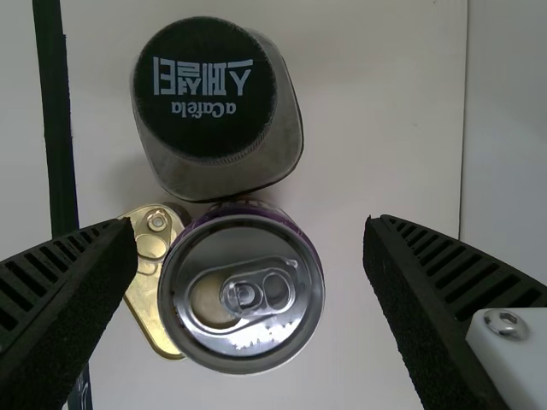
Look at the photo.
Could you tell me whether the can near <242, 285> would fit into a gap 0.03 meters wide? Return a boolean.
False
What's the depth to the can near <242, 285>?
11.0 centimeters.
